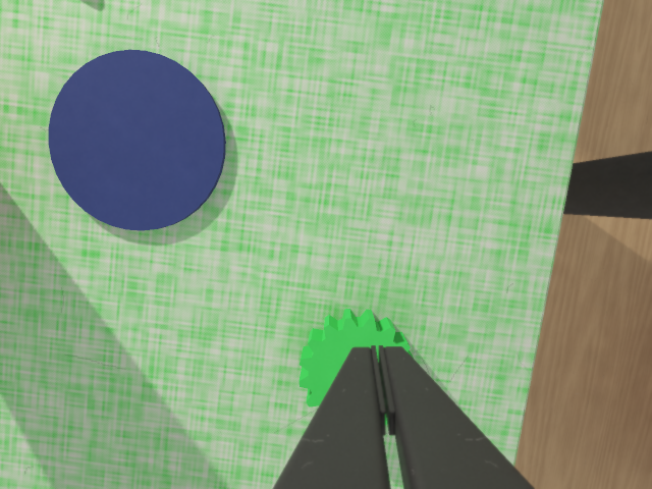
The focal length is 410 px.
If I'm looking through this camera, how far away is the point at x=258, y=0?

I'd say 20.2 cm.

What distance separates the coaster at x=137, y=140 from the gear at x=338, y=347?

I'd say 14.5 cm.

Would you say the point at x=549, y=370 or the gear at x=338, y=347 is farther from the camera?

The point at x=549, y=370 sits farther back.

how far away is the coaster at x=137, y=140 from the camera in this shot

The camera is 20.7 cm from the coaster at x=137, y=140.

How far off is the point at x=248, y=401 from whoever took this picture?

Around 22.5 cm.

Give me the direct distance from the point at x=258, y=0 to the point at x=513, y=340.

It's about 21.8 cm.

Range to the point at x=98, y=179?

That's 20.9 cm.

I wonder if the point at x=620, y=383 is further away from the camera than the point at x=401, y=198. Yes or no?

yes

